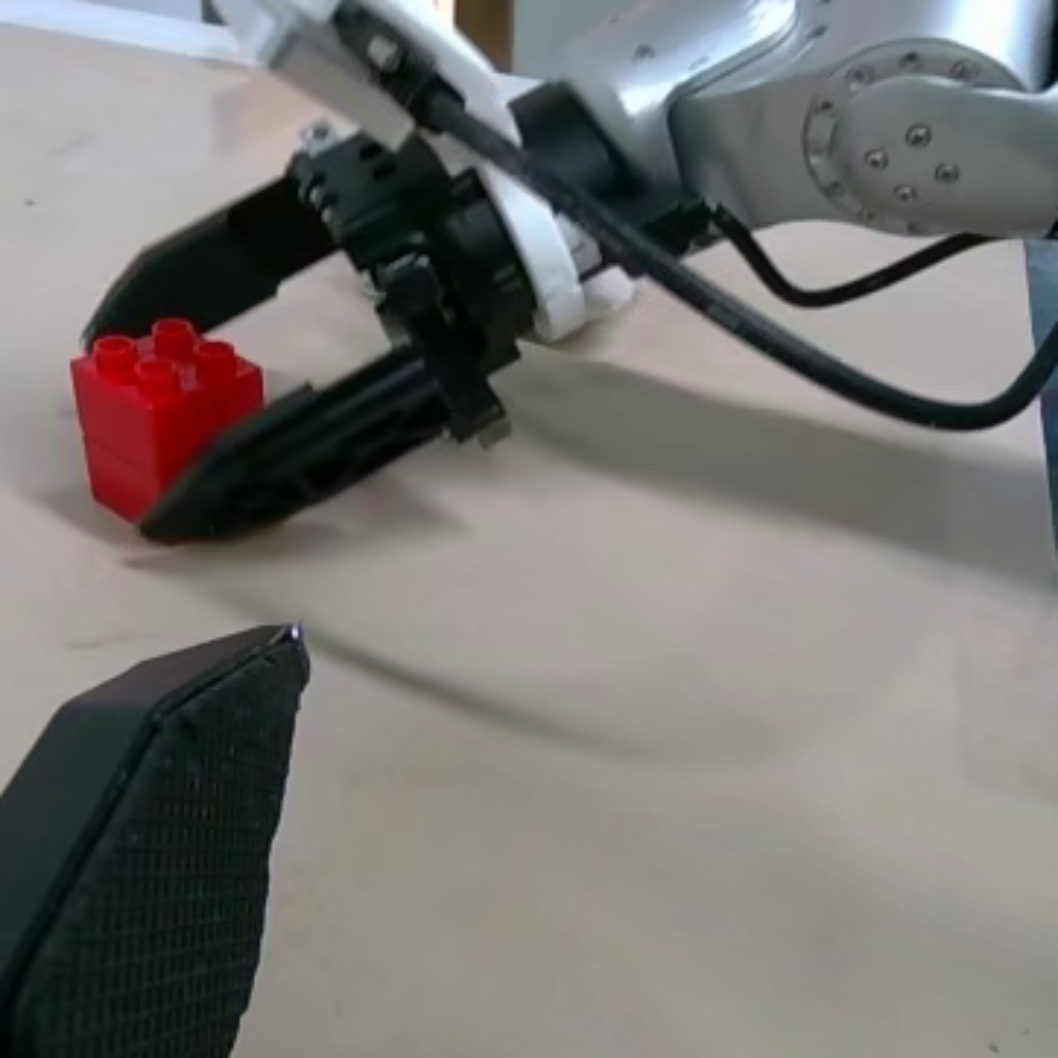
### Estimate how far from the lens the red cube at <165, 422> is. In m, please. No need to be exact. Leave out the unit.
0.24

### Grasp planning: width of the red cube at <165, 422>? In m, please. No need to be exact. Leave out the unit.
0.04

